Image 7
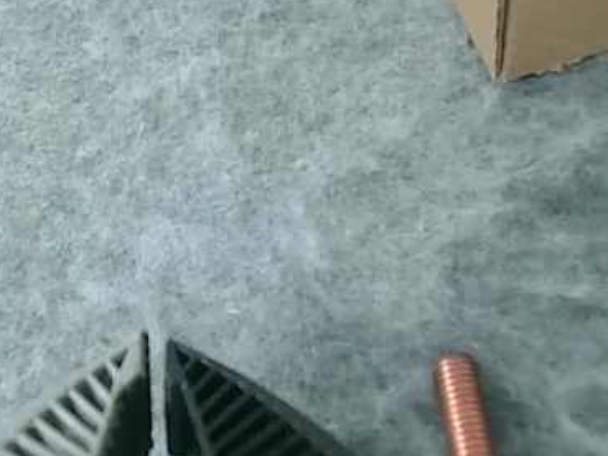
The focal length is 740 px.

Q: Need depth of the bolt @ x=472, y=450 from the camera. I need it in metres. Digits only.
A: 0.148
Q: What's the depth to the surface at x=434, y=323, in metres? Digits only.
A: 0.166
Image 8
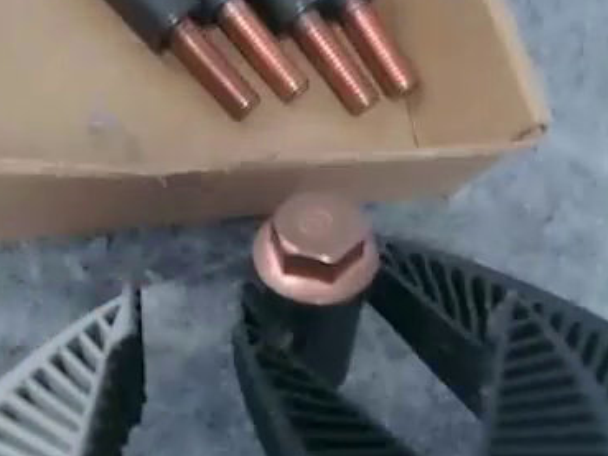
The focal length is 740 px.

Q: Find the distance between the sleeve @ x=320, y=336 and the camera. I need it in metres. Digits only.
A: 0.140
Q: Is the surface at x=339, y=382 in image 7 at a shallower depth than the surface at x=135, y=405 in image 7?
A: No.
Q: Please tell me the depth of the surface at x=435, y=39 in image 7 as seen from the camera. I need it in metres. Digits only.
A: 0.198
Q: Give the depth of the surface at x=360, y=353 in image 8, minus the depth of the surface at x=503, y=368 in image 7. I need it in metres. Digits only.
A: 0.035
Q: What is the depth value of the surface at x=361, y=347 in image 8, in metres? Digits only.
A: 0.196
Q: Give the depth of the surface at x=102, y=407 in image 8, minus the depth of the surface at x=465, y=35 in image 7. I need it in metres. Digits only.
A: -0.099
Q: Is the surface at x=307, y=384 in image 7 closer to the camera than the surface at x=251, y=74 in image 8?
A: Yes.
